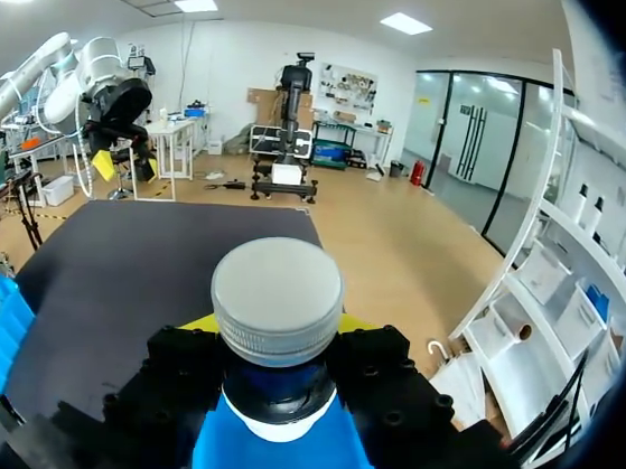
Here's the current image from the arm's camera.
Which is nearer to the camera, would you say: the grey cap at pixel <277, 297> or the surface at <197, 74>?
Of the grey cap at pixel <277, 297> and the surface at <197, 74>, the camera is closer to the grey cap at pixel <277, 297>.
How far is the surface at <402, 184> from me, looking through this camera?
The camera sees the surface at <402, 184> at a depth of 12.4 feet.
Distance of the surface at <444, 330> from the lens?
In this image, the depth of the surface at <444, 330> is roughly 4.2 feet.
